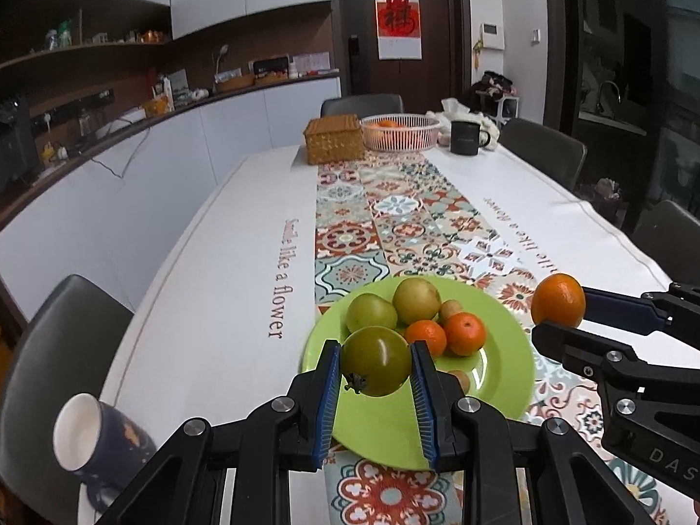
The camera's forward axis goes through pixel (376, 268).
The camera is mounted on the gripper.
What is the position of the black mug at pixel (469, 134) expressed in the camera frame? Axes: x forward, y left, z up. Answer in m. 0.732, -0.258, 0.381
